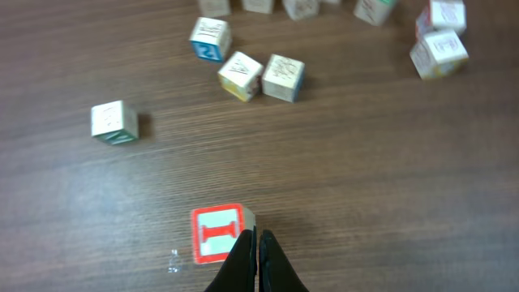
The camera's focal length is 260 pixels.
With col = 1 - int(2 * x / width), which index would the green-marked cube at (114, 118) get, column 0 or column 1?

column 1

To bring the blue-marked cube at (212, 40) toward the green-marked cube at (114, 118), should the gripper drag it leftward in the image?

yes

